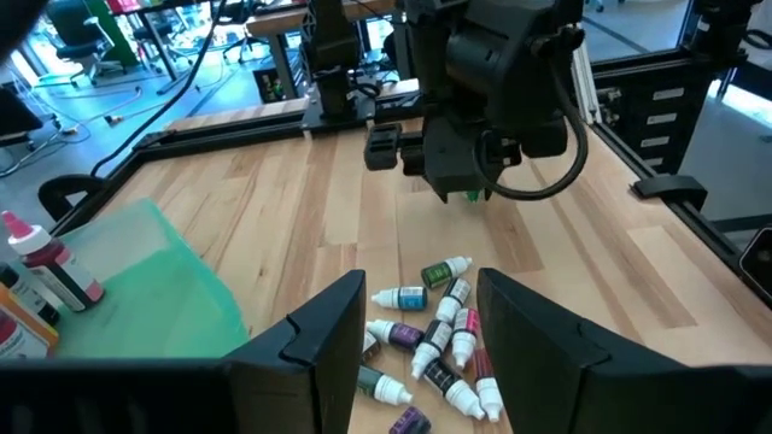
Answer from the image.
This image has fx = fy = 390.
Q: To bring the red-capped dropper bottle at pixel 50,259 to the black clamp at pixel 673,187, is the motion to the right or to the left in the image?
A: Right.
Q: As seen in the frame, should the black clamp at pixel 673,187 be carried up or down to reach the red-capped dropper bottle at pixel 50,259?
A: Down.
